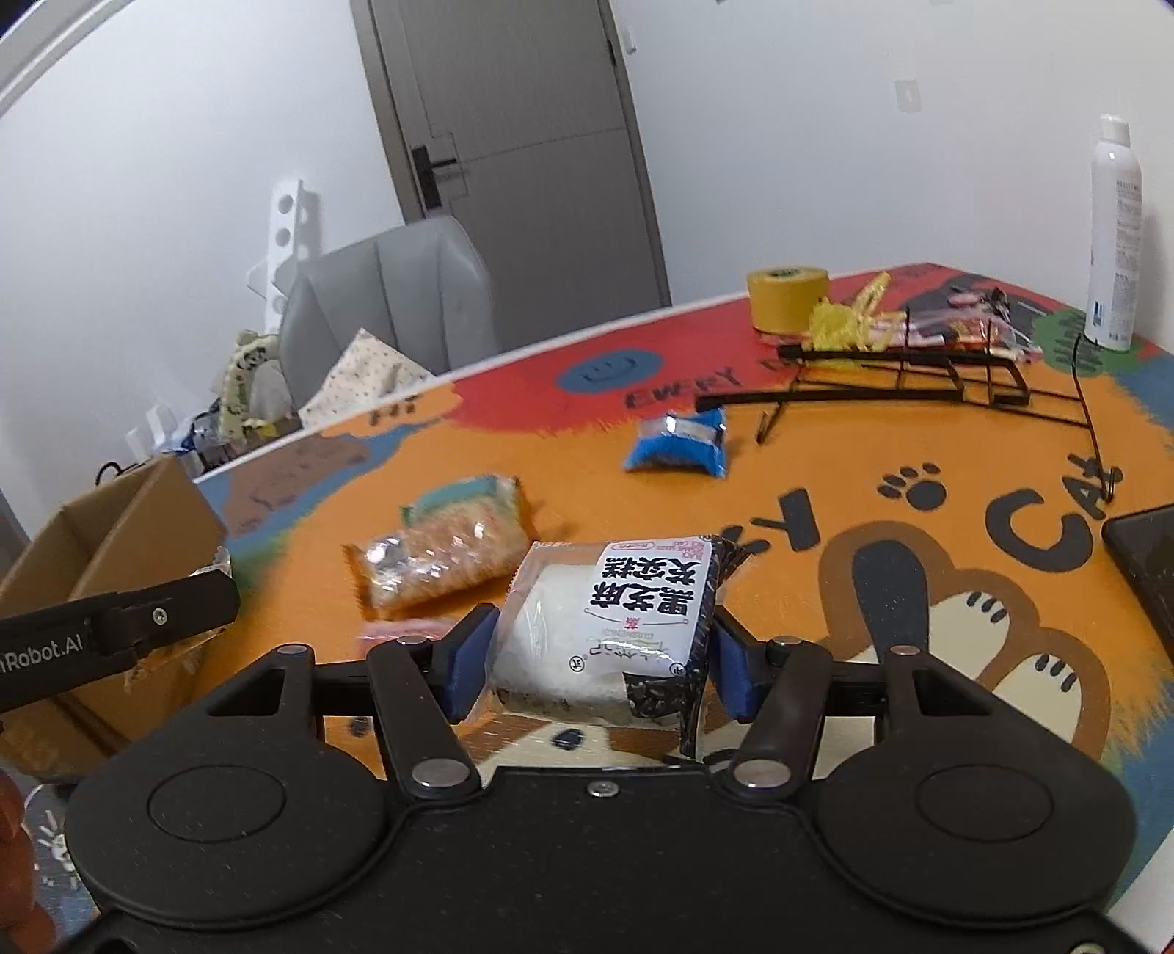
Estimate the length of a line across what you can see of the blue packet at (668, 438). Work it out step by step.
Physical span ~ 5.2 cm
Endpoints: (638, 436), (723, 443)
Span in pixels = sqrt((723 - 638)**2 + (443 - 436)**2) = 85 px
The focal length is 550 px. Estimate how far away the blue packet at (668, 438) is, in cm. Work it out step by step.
Depth = focal length * physical span / span in pixels = 550 * 5.2 / 85 = 33.6 cm
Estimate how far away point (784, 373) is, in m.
0.41
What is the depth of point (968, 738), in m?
0.06
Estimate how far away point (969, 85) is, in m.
0.46
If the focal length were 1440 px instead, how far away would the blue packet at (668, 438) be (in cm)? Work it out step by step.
Depth = focal length * physical span / span in pixels = 1440 * 5.2 / 85 = 88.1 cm
